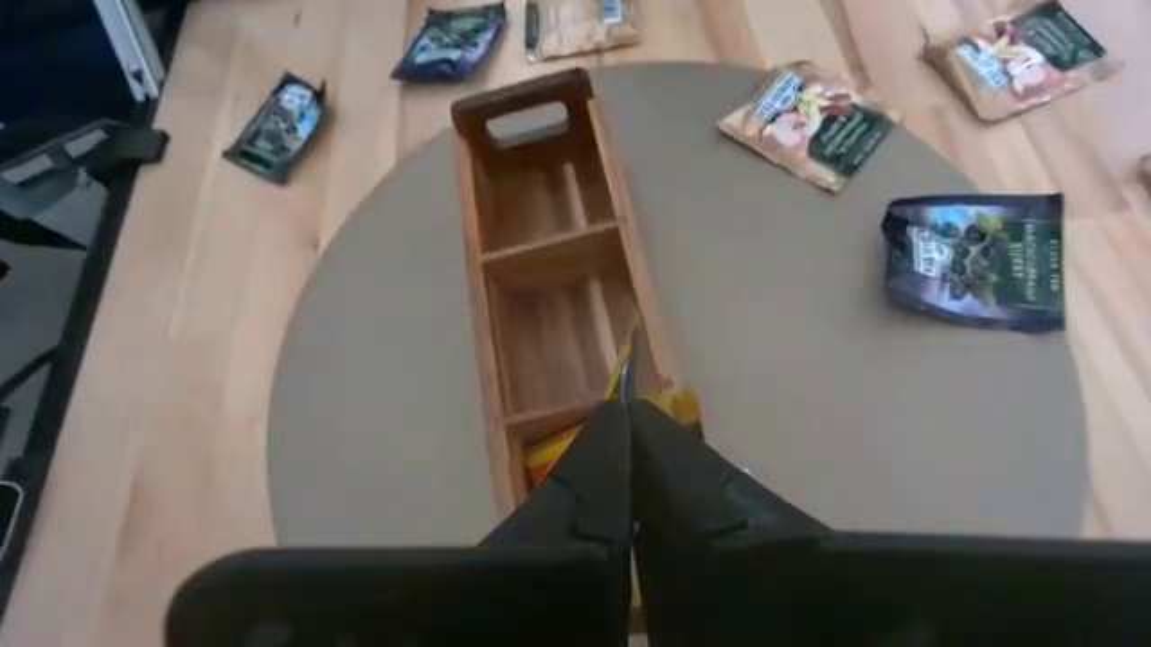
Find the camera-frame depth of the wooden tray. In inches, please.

Approx. 10.9 inches

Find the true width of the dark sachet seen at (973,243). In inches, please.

Approx. 2.9 inches

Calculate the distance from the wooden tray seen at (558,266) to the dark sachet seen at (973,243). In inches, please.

Approx. 7.5 inches

